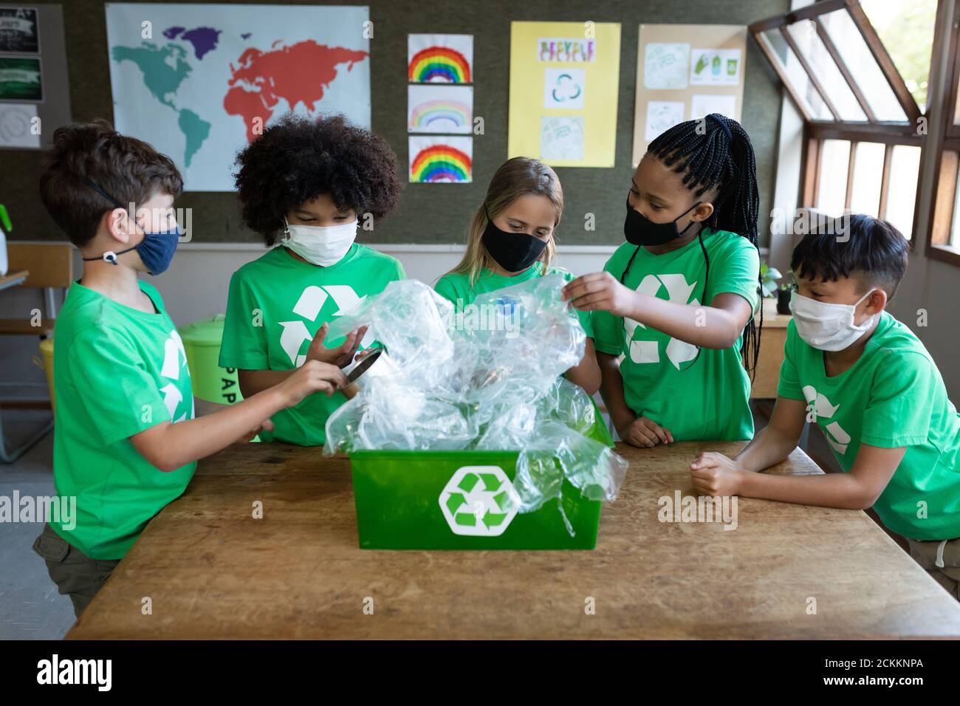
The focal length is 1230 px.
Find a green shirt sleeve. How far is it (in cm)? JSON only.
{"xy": [114, 384], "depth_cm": 194.8}
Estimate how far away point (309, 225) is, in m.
2.403
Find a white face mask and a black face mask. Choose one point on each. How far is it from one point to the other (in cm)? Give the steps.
White face mask: pixel (828, 322), depth ≈ 214.1 cm
Black face mask: pixel (652, 230), depth ≈ 236.2 cm
Difference across the image ≈ 33.0 cm
Depth difference = 236.2 - 214.1 = 22.1 cm
Distance = √(difference across the image² + depth difference²) = √(33.0² + 22.1²) = 39.7 cm
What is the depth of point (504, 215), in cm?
249.9
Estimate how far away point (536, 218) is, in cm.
248.6
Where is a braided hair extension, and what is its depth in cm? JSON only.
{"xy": [732, 182], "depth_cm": 238.3}
